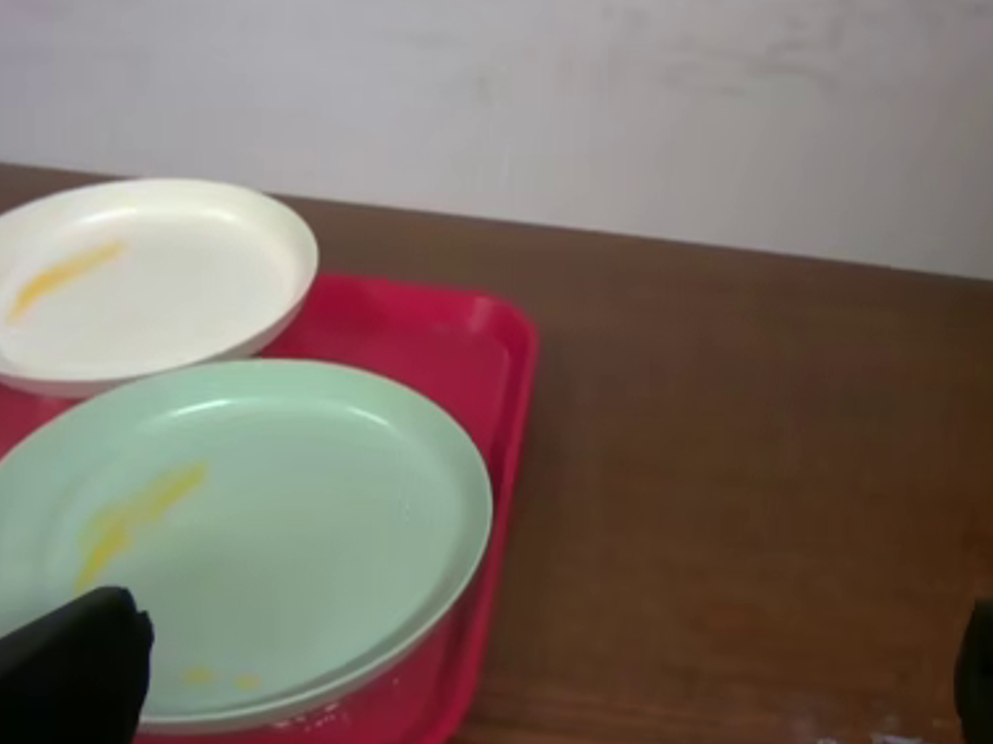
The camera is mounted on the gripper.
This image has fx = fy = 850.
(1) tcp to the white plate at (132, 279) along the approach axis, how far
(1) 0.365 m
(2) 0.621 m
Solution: 1
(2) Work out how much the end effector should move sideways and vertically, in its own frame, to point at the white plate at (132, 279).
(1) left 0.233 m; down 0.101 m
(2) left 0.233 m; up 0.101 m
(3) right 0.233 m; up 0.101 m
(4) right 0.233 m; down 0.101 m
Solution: 1
